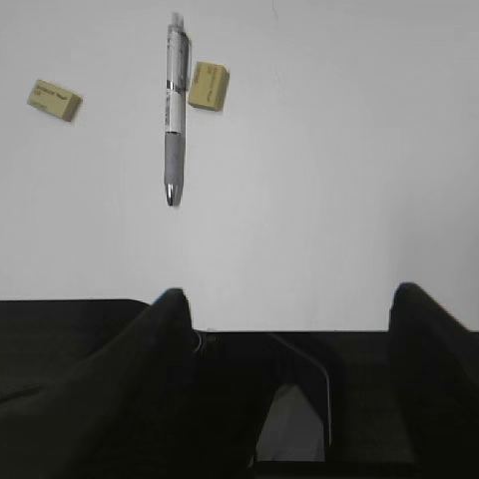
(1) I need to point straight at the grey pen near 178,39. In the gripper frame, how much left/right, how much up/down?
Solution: left: 7.7 centimeters, up: 4.5 centimeters
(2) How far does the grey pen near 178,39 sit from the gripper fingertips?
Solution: approx. 29.9 centimeters
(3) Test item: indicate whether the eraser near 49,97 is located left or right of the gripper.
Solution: left
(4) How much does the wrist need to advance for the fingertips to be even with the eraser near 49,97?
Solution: approx. 27.4 centimeters
